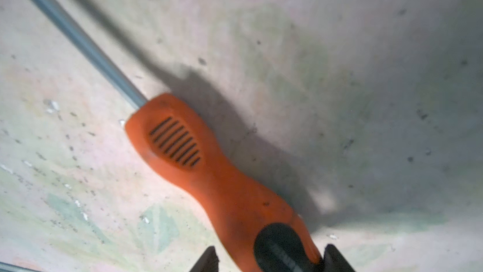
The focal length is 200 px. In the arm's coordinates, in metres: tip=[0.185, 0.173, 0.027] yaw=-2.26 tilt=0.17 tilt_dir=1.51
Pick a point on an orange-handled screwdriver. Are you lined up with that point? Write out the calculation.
Orange-handled screwdriver: pixel (195, 166)
Spot straight below the gripper: (269, 223)
Error right in the image ≈ -0.024 m
Error up in the image ≈ 0.050 m
Image right, in the arm's axes = (cos(yaw), sin(yaw)) = (cos(-2.26), sin(-2.26)) = (-0.636, -0.772)
Image up, in the arm's axes = (-sin(yaw), cos(yaw)) = (0.772, -0.636)
Move = error right × image right + error up × image up = -0.024 × (-0.636, -0.772) + 0.050 × (0.772, -0.636) = (0.054, -0.013) m
Target = tip + move = (0.185, 0.173) + (0.054, -0.013) = (0.239, 0.160) m
Distance to move = √(0.054² + (-0.013)²) = 0.056 m
Lined up (within 0.02 m)? 0.056 ≥ 0.02, so no
